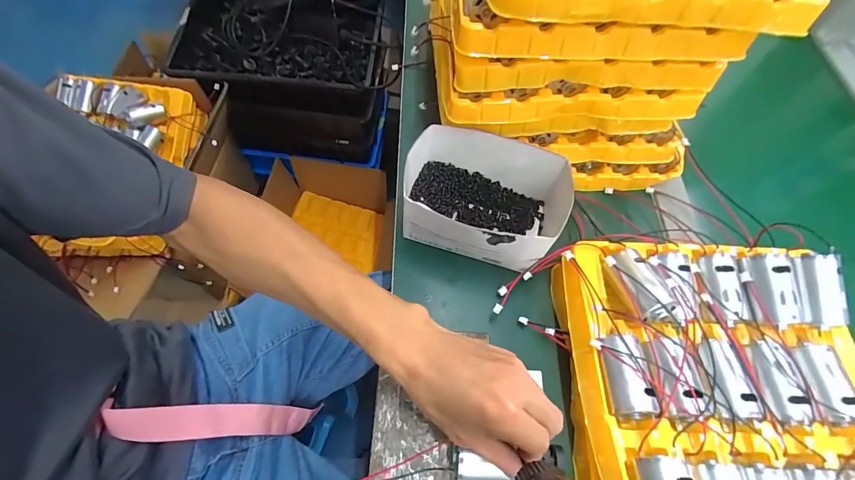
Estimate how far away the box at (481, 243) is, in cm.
38.6
